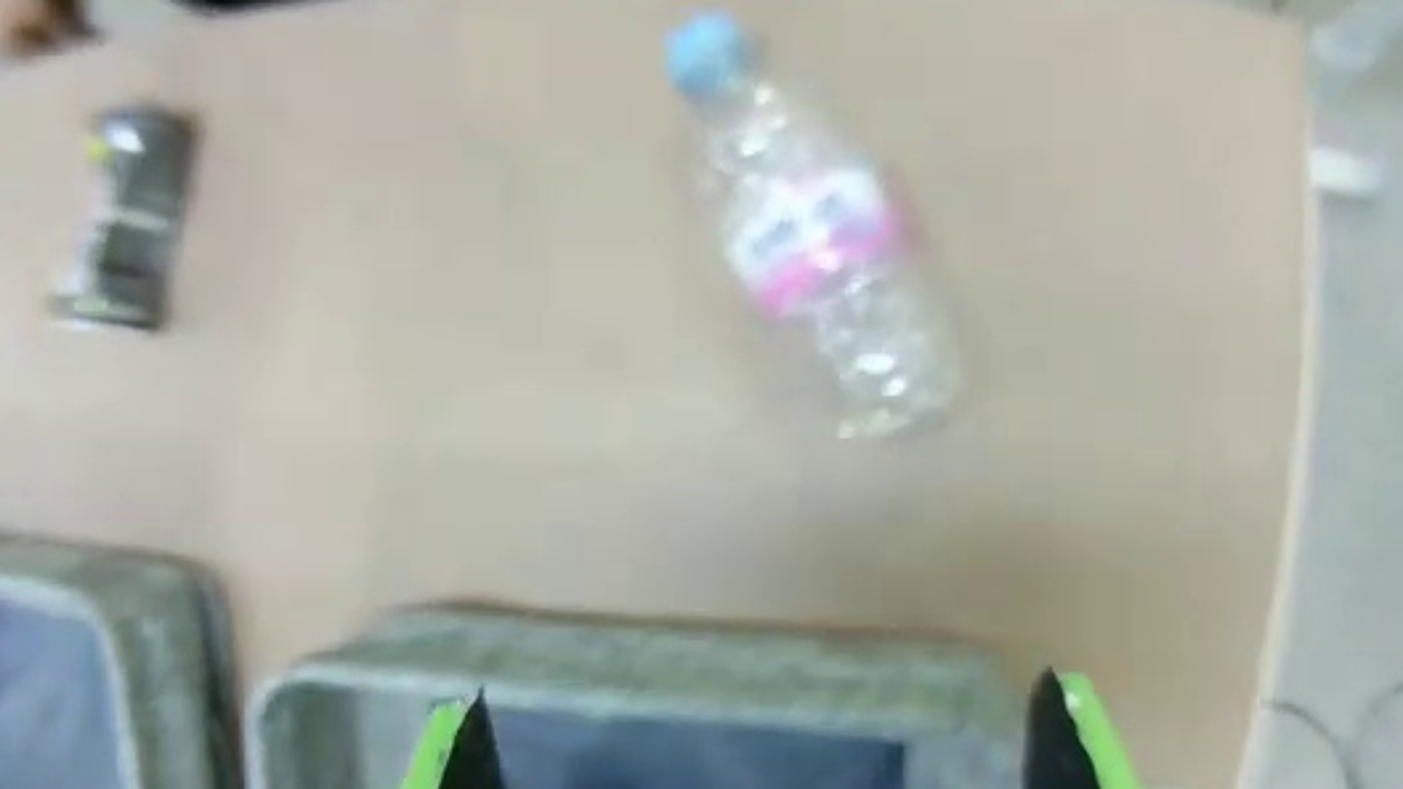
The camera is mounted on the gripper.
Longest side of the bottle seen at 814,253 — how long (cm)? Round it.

18

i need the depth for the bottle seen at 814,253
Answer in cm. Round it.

33

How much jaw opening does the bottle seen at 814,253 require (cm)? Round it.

7

